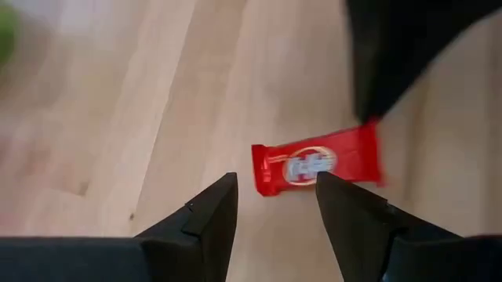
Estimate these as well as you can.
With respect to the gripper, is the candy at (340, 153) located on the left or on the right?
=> right
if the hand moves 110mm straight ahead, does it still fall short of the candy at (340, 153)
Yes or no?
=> No
